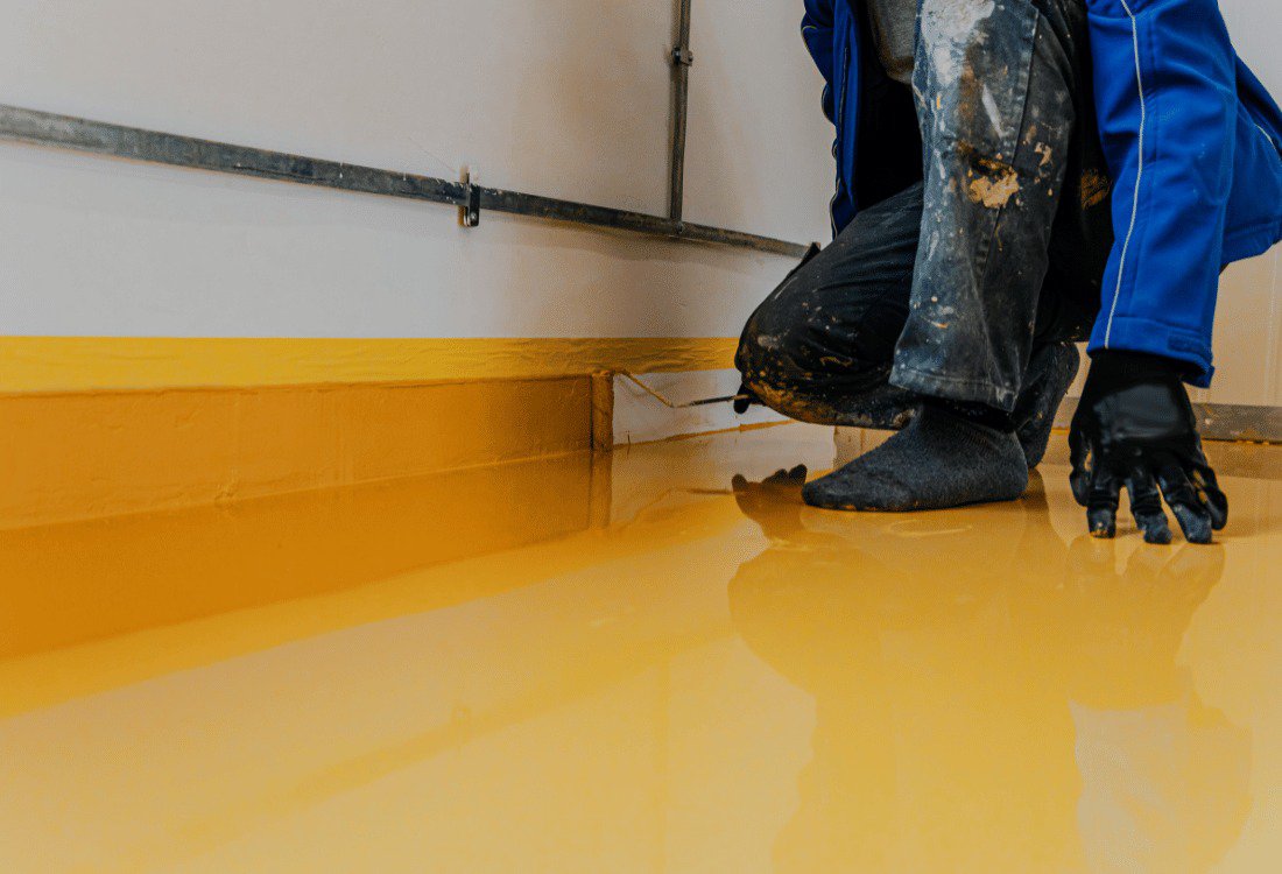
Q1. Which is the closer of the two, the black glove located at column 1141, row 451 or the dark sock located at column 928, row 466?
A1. the black glove

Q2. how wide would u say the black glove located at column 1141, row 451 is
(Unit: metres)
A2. approx. 0.126 m

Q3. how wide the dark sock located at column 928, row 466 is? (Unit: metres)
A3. approx. 0.112 m

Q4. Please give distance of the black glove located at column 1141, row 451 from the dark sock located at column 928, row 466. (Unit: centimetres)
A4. approx. 28.0 cm

